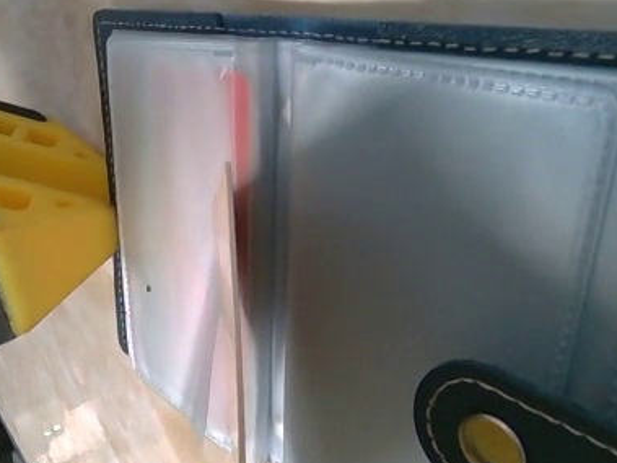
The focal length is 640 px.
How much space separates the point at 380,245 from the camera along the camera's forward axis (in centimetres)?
11.0

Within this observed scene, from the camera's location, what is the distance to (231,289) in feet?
0.440

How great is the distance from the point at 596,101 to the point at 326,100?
46mm

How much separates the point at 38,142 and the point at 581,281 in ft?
0.537

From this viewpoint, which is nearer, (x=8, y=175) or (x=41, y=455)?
(x=8, y=175)

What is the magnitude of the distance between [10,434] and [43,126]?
28.6cm

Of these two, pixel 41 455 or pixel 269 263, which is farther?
pixel 41 455

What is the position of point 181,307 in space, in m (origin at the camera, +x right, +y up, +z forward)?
(-0.032, -0.019, 0.158)

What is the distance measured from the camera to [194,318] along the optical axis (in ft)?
0.506

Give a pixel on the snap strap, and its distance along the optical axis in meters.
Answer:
(492,449), 0.080 meters

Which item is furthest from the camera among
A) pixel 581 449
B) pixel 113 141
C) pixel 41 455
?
pixel 41 455

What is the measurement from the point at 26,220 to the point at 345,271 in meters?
0.085

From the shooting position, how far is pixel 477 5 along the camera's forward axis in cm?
9.6

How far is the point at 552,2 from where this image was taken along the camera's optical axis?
8.8 cm

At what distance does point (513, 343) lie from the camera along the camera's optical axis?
0.309 ft

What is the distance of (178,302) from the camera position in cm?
15.9

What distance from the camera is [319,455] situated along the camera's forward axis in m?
0.133

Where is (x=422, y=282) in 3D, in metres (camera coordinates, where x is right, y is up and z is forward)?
(0.018, -0.008, 0.105)
